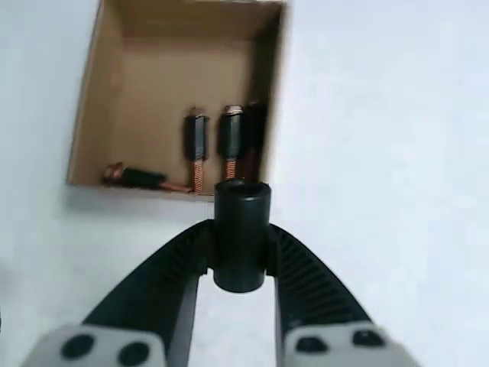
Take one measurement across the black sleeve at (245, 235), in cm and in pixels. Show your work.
Physical span ≈ 1.8 cm
Endpoints: (216, 234), (269, 237)
Span in pixels = √((269 - 216)² + (237 - 234)²) = 53 px
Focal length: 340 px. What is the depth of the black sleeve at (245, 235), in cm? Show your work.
Depth = focal length × physical span / span in pixels = 340 × 1.8 / 53 = 11.5 cm
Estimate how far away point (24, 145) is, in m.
0.322
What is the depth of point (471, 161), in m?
0.289
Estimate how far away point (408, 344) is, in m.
0.270
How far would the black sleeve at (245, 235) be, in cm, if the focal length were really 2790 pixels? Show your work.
Depth = focal length × physical span / span in pixels = 2790 × 1.8 / 53 = 94.8 cm
